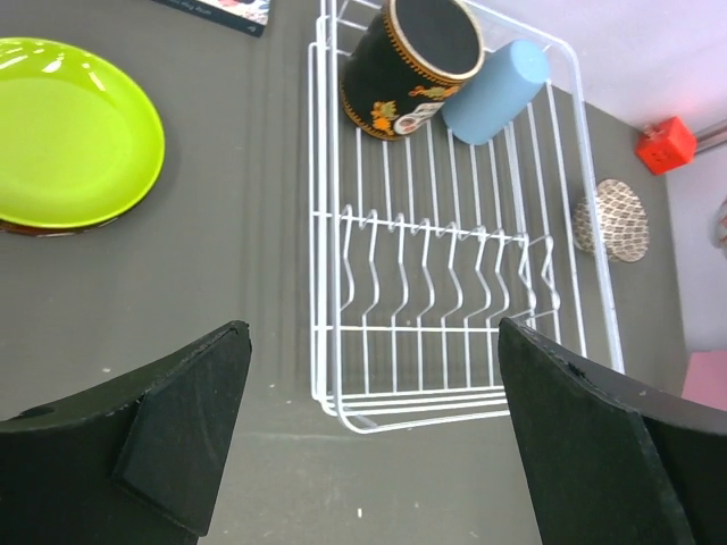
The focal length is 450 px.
<question>Which thirds line would the pale blue cup have to cross the centre of the frame to reach: right or left?</question>
<answer>left</answer>
<question>Would shifting the gripper to the left, as the camera sees it, shrink its sideways misalignment with the pale blue cup?</question>
<answer>no</answer>
